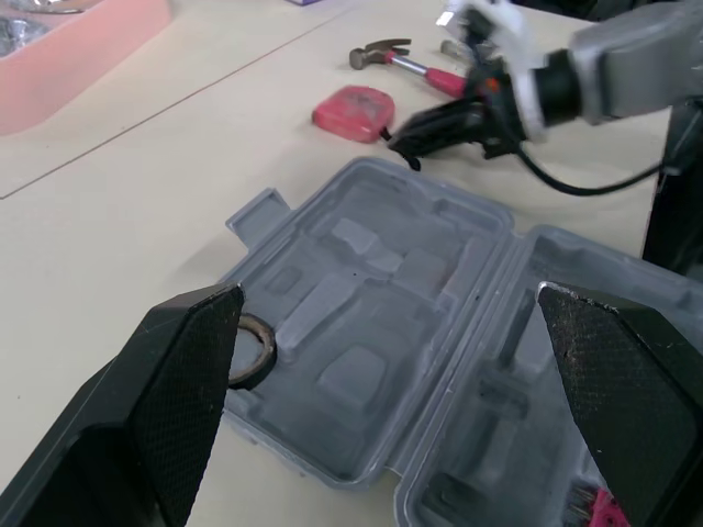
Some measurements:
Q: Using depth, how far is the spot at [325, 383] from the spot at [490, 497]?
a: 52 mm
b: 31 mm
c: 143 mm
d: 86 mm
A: d: 86 mm
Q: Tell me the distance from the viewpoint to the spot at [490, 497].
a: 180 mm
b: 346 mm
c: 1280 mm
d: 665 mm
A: a: 180 mm
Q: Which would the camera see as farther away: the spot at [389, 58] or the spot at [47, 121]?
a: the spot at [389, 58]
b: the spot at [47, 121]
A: a: the spot at [389, 58]
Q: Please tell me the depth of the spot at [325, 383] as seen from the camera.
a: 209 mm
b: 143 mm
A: a: 209 mm
